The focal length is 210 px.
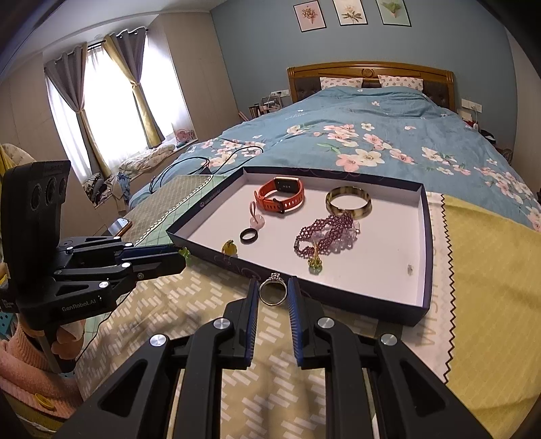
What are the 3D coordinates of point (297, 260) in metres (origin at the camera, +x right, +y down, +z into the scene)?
(0.027, 0.027, 0.211)

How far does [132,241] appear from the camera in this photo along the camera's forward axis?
1.037 ft

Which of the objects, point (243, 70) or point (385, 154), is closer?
point (385, 154)

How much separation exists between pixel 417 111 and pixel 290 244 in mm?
1591

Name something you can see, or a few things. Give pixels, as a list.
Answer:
- silver ring (273, 289)

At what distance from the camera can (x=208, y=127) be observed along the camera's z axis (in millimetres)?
2321

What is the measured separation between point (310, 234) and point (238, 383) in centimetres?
16.6

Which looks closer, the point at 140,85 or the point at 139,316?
the point at 139,316

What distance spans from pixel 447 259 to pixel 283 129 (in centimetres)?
95.7

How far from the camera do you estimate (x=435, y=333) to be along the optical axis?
0.376 feet

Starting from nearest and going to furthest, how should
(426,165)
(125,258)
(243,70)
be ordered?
(125,258), (426,165), (243,70)

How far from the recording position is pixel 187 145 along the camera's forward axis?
218.5 cm

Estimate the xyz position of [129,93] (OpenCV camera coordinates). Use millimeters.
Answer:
(-1679, -1663, 1589)

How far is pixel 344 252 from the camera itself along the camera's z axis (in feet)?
0.674

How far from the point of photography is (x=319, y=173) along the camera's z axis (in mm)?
294

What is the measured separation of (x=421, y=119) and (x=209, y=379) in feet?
4.719

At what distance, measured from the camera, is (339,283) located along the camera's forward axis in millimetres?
179

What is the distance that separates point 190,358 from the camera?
0.059 m
